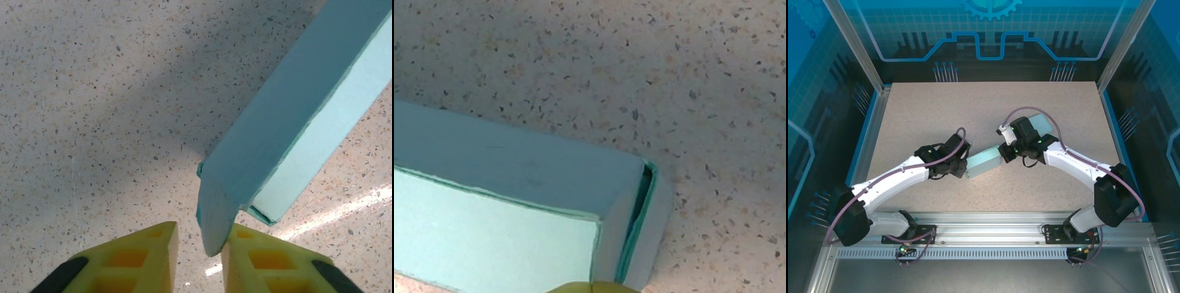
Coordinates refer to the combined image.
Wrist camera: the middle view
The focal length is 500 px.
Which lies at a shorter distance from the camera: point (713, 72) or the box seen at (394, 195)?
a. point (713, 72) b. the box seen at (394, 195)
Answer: b
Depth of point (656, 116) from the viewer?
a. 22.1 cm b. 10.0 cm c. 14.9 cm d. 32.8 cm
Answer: a
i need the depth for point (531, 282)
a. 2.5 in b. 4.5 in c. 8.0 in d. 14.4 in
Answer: b
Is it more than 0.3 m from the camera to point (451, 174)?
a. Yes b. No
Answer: b
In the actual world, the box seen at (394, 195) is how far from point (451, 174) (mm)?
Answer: 16 mm
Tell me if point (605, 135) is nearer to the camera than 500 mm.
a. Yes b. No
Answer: a
